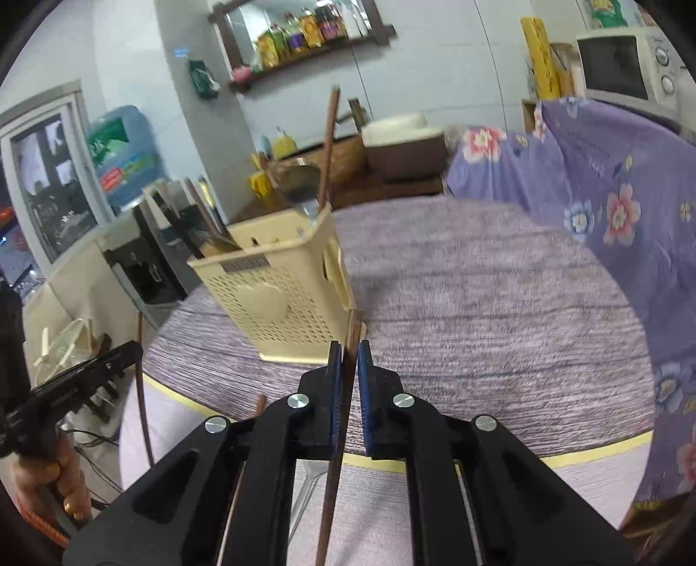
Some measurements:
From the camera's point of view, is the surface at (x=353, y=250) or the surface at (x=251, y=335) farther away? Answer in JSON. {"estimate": "surface at (x=353, y=250)"}
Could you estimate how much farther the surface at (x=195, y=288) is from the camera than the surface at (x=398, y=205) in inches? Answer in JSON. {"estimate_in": 15.4}
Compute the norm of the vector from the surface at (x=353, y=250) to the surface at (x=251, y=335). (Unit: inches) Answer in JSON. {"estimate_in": 9.6}
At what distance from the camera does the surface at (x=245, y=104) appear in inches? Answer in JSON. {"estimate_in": 40.1}
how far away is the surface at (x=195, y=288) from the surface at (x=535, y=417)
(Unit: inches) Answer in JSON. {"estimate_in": 44.3}
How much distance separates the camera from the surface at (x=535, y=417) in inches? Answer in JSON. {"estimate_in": 6.4}
